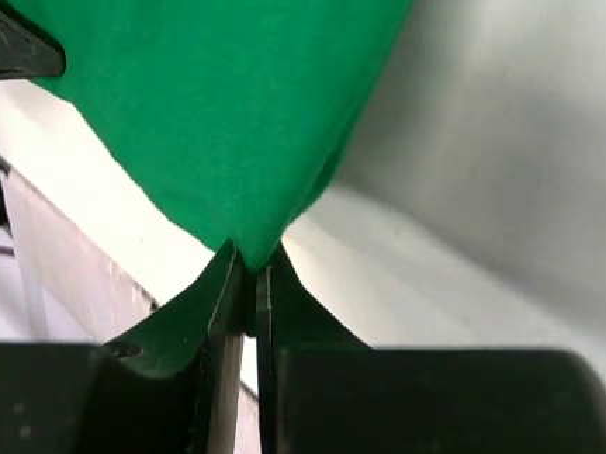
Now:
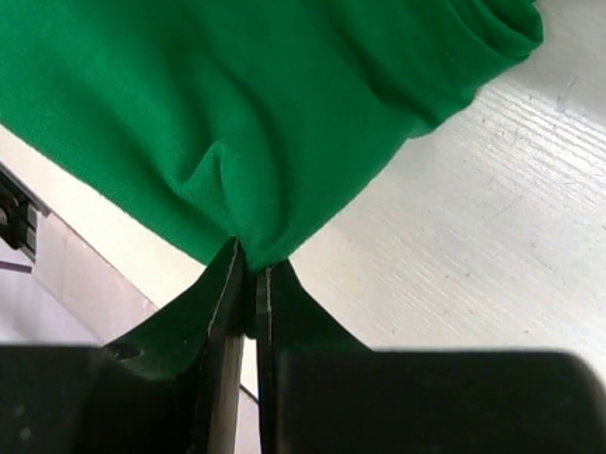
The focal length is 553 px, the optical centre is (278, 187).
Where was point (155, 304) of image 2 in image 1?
[119, 266]
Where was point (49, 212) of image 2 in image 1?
[10, 170]
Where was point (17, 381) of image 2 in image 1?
on the gripper
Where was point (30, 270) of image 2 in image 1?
[13, 252]
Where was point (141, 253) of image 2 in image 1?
[90, 194]
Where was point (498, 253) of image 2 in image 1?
out of view
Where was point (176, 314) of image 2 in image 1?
on the gripper
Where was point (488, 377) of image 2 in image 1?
on the gripper
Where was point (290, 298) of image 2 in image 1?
on the gripper
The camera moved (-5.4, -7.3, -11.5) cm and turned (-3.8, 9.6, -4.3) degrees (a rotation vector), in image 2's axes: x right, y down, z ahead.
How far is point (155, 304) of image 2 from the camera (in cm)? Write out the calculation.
Same point in image 1: (119, 266)
Lens distortion: small
Corrected for the turn = (119, 266) rotated by (3.8, -9.6, 4.3) degrees = (10, 216)
Disparity in x = 10 - 155 = -145 px
Pixels from centre = 10 - 278 = -268 px
Depth = (focal length · move right - pixels from centre · move ahead) / disparity = (553 · (-5.4) - (-268) · (-11.5)) / (-145) = (-2986.2 - 3082) / (-145) = -6068.2 / (-145) = 41.8 cm
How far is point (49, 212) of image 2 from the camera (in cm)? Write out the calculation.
Same point in image 1: (10, 170)
Lens distortion: small
Corrected for the turn = (10, 170) rotated by (3.8, -9.6, 4.3) degrees = (-114, 103)
Disparity in x = -114 - 49 = -163 px
Pixels from centre = -114 - 278 = -392 px
Depth = (focal length · move right - pixels from centre · move ahead) / disparity = (553 · (-5.4) - (-392) · (-11.5)) / (-163) = (-2986.2 - 4508) / (-163) = -7494.2 / (-163) = 46.0 cm
